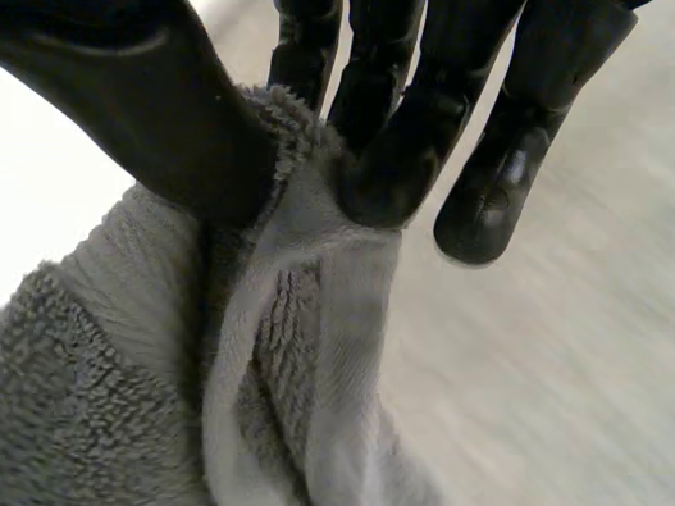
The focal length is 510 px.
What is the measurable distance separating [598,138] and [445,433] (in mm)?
376

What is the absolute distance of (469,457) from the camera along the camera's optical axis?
22.39 inches

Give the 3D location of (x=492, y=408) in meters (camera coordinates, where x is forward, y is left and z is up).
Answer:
(0.569, -0.174, -0.174)

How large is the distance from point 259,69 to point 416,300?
1.492 feet

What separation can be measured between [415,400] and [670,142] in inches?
15.54

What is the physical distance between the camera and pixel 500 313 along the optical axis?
58.5 centimetres

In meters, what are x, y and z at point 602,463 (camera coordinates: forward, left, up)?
(0.516, -0.269, -0.214)

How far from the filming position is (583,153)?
0.58 meters

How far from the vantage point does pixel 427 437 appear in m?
0.59

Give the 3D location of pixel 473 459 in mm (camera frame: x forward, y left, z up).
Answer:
(567, -153, -232)

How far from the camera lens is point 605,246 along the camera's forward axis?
0.55 metres

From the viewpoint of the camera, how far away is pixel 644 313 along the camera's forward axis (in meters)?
0.53

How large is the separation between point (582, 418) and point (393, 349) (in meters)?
0.22

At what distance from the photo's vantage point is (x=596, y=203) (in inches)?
22.24

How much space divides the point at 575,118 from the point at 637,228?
144 millimetres

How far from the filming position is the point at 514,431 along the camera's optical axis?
1.821 feet

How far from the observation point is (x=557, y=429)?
53.8cm

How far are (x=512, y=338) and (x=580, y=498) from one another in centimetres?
17.3
